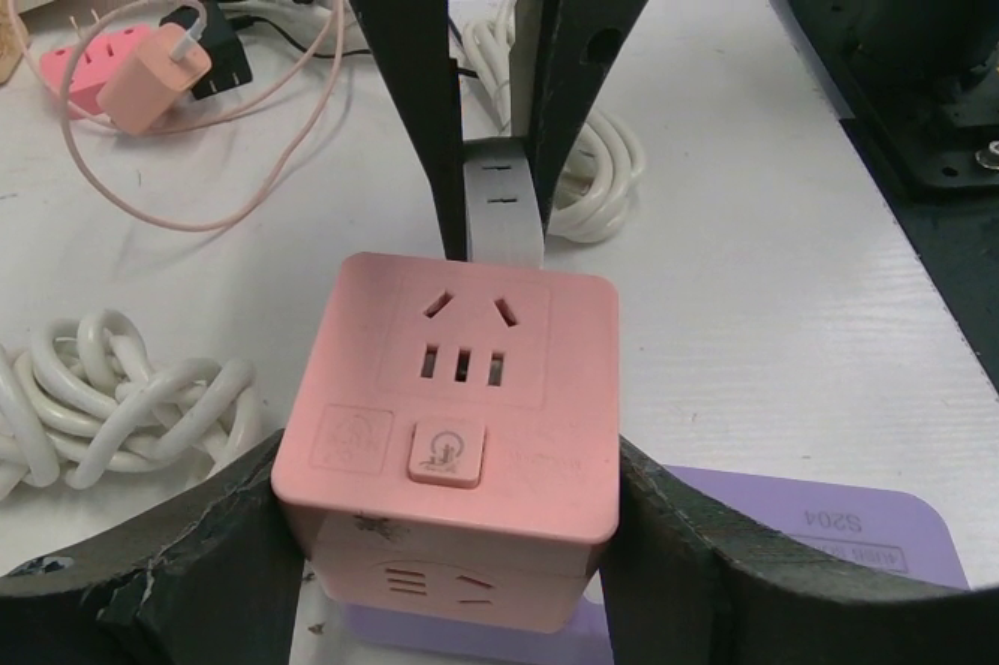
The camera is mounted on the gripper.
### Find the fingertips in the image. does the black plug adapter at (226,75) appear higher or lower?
Higher.

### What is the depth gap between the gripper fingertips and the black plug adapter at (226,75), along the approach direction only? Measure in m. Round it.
0.26 metres.

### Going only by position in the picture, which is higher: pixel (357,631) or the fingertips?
The fingertips.

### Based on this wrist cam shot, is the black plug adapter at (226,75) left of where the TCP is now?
Yes.

